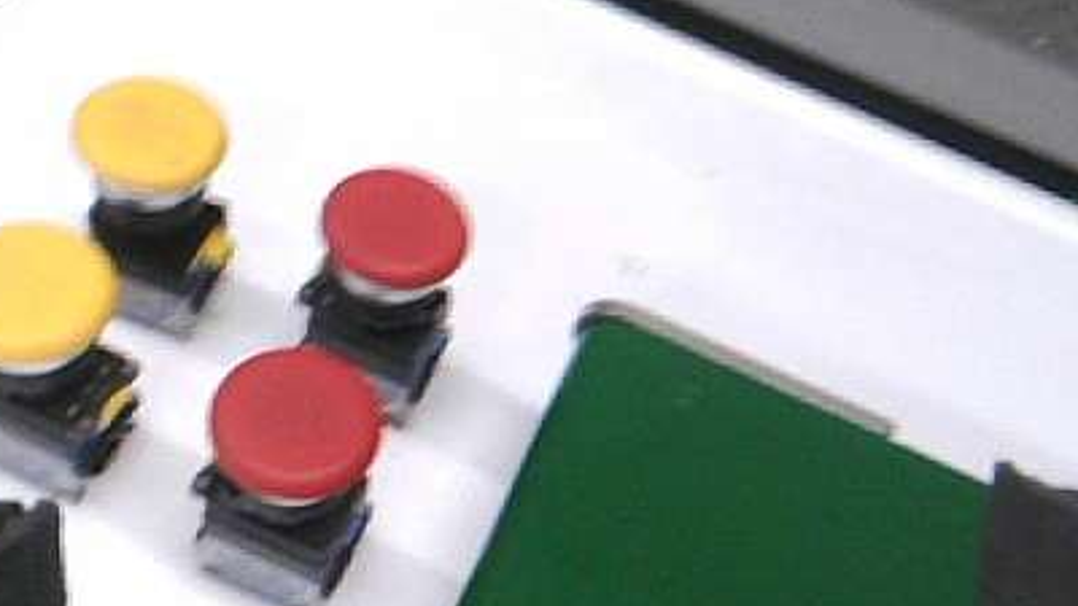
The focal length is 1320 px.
[INFO] the red button @ [295, 416] breadth: 0.036 m
[INFO] the yellow button @ [25, 292] to the red button @ [295, 416] straight line: 0.066 m
